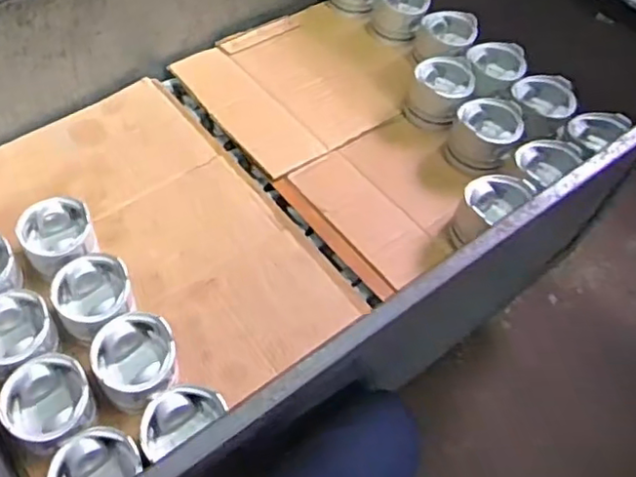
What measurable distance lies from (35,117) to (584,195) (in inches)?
40.84

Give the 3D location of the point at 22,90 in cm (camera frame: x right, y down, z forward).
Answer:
(-51.5, -25.9, 99.2)

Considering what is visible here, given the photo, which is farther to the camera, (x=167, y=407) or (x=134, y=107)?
(x=134, y=107)

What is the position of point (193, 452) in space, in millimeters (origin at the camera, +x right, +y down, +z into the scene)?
(-111, 184, 546)

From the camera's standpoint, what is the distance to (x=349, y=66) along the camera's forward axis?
124.3 cm

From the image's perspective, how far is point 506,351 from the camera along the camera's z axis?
1.375 metres

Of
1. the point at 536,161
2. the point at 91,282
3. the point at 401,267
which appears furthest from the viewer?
the point at 536,161

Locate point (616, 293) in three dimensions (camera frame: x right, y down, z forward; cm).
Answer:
(65.9, 11.2, 156.0)

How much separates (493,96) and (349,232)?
1.257ft

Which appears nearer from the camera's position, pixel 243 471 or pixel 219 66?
pixel 243 471

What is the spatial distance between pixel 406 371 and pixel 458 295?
19.6 cm

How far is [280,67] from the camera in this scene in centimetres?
121.9

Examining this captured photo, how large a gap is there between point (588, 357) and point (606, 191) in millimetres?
327

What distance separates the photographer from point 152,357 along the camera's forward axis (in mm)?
805

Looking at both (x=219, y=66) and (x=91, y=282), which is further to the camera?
(x=219, y=66)

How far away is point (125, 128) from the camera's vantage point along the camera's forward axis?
1.064 metres

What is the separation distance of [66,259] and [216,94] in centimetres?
45.4

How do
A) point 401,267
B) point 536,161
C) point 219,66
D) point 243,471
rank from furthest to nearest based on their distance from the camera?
point 219,66 > point 536,161 > point 401,267 > point 243,471

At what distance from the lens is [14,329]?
0.771 metres

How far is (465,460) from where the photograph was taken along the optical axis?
1.299 m

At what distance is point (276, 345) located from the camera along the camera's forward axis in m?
0.876

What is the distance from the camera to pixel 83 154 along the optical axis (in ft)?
3.347

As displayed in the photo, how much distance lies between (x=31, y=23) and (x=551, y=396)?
3.918 feet
